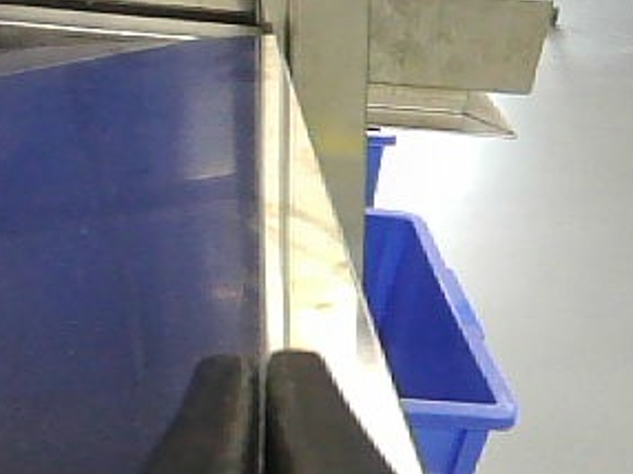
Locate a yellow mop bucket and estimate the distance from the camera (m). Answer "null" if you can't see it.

null

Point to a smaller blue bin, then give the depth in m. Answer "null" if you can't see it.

(437, 331), 1.2 meters

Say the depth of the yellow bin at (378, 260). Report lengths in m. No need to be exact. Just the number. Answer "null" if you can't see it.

null

